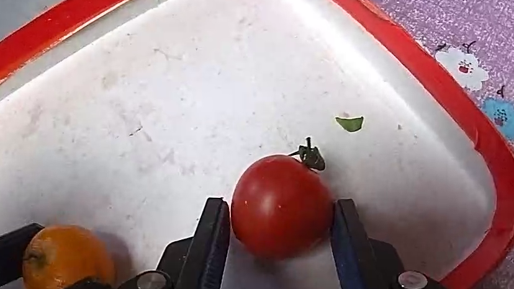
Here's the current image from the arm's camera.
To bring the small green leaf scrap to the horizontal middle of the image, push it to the left.
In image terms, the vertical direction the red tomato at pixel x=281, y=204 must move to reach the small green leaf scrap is up.
